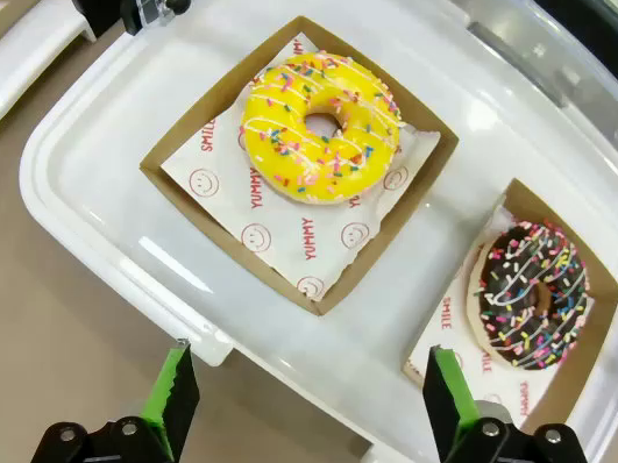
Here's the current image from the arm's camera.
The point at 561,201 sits 29 centimeters from the camera.
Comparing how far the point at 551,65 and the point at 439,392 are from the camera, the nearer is the point at 439,392.
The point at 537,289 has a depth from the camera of 23 centimeters.
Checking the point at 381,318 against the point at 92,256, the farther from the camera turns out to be the point at 381,318.
